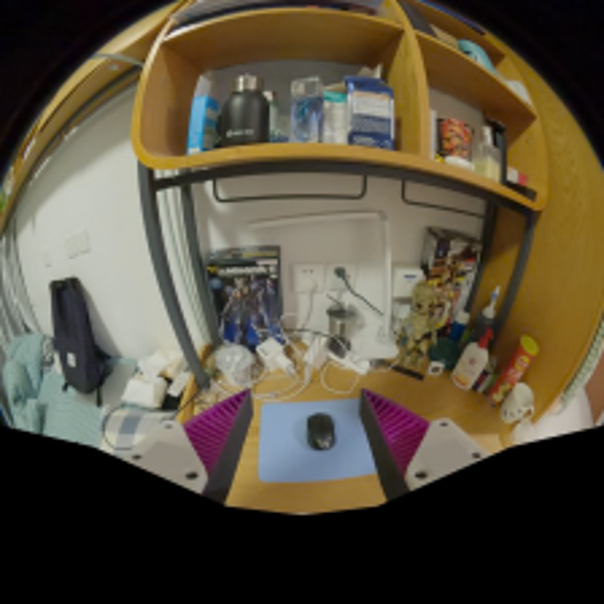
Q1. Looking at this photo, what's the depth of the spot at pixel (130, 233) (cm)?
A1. Estimated at 55.9 cm.

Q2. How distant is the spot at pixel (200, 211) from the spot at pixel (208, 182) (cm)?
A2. They're about 8.4 cm apart.

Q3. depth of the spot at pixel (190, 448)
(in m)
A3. It's 0.079 m away.

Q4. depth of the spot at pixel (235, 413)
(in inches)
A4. Looks like 4.7 in.

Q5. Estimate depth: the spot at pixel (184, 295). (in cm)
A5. Around 66.5 cm.

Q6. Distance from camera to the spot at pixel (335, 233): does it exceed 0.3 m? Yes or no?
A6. yes

